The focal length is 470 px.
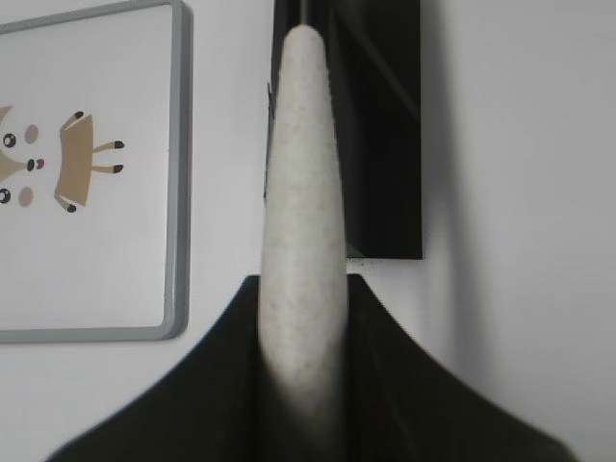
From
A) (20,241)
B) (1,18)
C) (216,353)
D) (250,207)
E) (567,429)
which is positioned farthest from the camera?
(1,18)

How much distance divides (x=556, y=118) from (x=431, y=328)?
127 millimetres

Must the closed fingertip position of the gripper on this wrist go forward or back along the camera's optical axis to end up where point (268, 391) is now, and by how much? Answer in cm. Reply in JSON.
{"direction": "back", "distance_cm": 3.7}

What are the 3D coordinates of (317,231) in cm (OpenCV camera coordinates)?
(0.1, 0.4, 9.0)

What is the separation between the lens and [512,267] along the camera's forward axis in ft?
0.79

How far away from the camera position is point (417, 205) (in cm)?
25.2

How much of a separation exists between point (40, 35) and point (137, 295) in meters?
0.20

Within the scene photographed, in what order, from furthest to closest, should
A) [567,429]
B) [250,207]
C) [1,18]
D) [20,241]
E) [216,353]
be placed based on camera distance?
1. [1,18]
2. [20,241]
3. [250,207]
4. [567,429]
5. [216,353]

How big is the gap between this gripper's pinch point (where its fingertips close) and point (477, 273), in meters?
0.15

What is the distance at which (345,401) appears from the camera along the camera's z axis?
8.7cm

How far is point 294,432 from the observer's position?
0.08m

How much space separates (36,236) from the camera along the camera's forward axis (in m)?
0.30

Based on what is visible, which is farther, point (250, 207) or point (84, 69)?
point (84, 69)

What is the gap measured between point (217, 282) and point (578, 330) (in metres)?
0.19

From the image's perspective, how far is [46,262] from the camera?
29.4cm

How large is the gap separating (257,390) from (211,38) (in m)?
0.26

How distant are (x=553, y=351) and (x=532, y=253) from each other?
0.157ft

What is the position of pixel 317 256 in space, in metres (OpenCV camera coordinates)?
(0.001, 0.008, 0.088)

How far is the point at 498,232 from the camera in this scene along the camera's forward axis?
24.4 centimetres

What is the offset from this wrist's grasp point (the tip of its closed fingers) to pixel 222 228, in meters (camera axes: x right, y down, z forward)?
(-0.050, -0.016, 0.158)

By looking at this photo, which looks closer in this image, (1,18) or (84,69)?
(84,69)

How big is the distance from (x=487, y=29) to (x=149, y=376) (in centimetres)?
27.3

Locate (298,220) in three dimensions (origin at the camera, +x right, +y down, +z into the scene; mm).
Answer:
(-2, 2, 90)

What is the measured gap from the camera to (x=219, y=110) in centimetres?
29.4

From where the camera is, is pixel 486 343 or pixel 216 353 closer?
pixel 216 353

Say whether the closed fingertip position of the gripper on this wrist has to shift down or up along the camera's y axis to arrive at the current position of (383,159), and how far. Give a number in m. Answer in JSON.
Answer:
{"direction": "up", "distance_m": 0.055}

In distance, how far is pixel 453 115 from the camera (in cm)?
26.0
